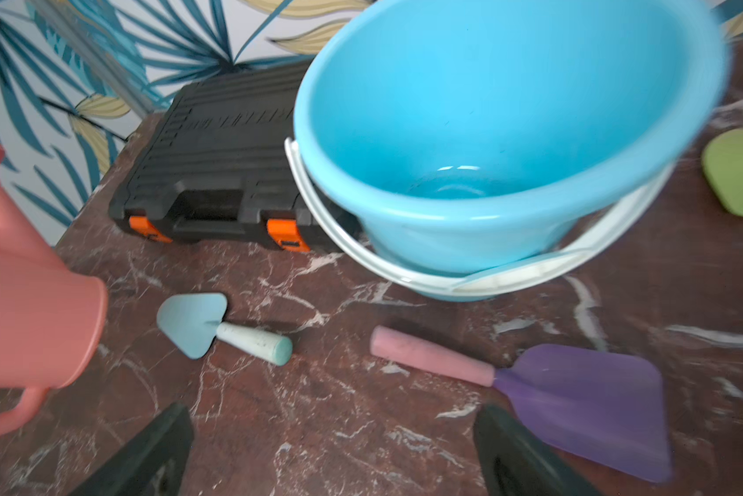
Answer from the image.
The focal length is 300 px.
For pointing at the bucket @ column 492, row 112, the required shift in the wrist image is up.
Depth-wise, along the approach, the pink handle @ column 395, row 346 lies in front of the fingers by 14cm.
Ignoring sideways offset, the bucket @ column 492, row 112 is ahead of the fingertips along the gripper's axis by 25cm.
